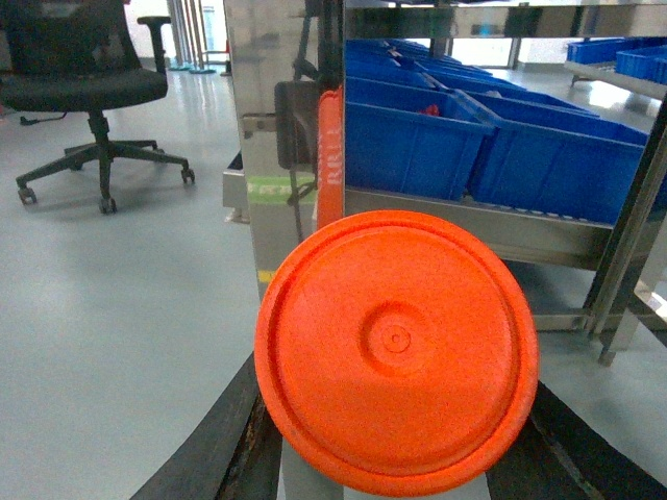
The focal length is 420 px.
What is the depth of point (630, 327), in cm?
82.9
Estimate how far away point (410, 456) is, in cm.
6.3
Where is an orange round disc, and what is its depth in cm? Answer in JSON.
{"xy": [397, 341], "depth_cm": 6.8}
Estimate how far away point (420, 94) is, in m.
1.057
